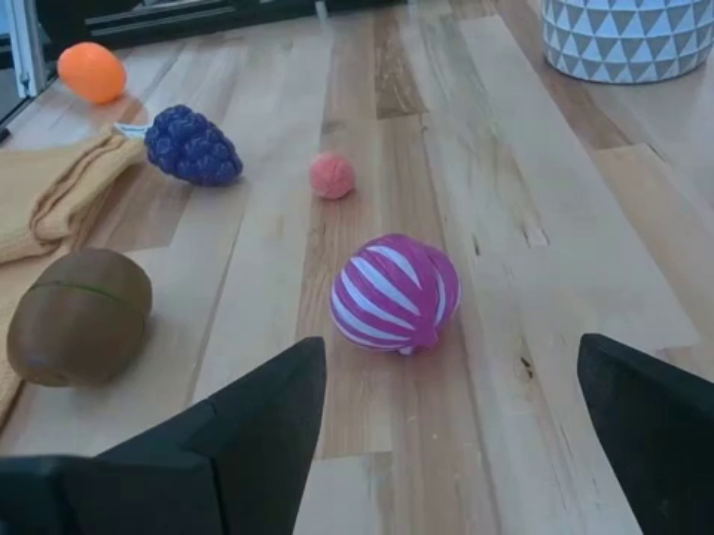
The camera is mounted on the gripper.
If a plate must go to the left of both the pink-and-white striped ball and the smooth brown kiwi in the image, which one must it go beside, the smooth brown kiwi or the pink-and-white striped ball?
The smooth brown kiwi
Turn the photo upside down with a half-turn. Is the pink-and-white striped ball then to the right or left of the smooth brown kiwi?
Left
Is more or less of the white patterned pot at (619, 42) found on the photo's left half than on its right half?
Less
